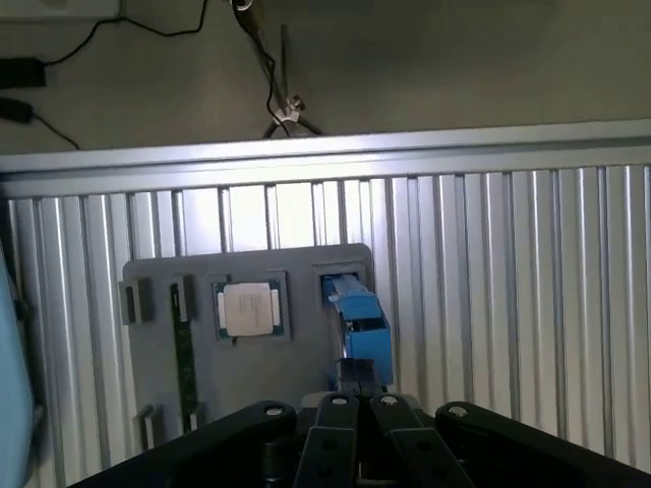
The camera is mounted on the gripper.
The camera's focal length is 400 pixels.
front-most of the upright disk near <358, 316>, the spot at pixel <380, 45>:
The upright disk near <358, 316>.
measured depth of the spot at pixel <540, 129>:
0.331 m.
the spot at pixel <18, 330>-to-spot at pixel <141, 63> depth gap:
0.840 m.
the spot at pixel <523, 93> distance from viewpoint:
1.144 m.
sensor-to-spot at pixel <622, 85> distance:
1.146 m.
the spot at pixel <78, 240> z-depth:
0.335 m.
